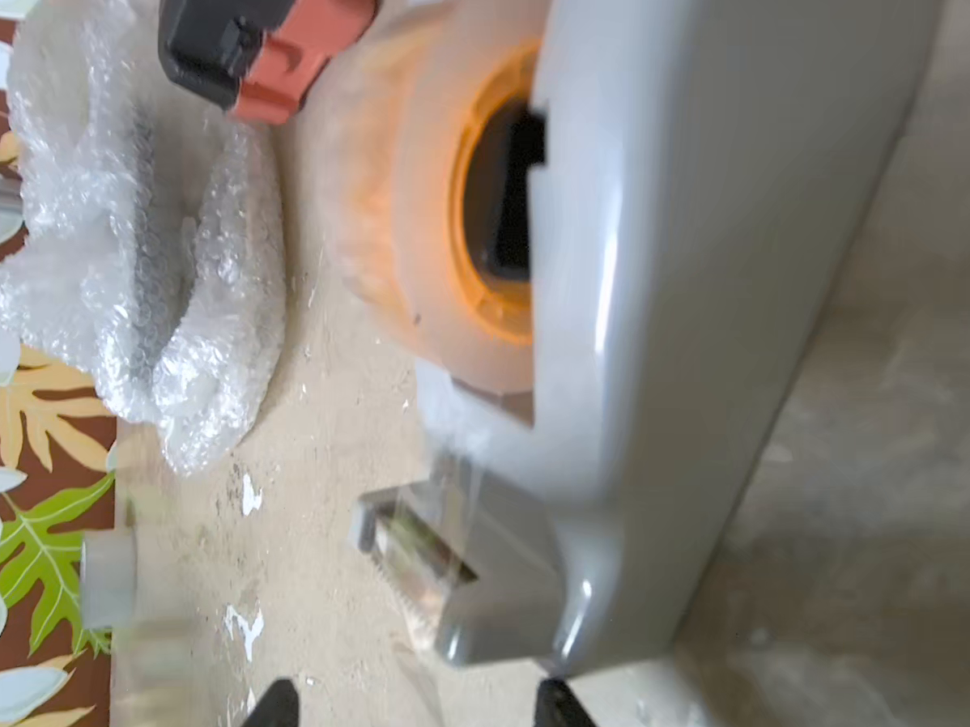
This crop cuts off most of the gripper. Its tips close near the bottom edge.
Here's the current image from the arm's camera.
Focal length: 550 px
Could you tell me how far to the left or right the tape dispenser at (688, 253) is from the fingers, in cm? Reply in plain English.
Maybe 3.2 cm right.

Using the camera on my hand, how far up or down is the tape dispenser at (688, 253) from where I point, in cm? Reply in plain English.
The tape dispenser at (688, 253) is 7.4 cm up.

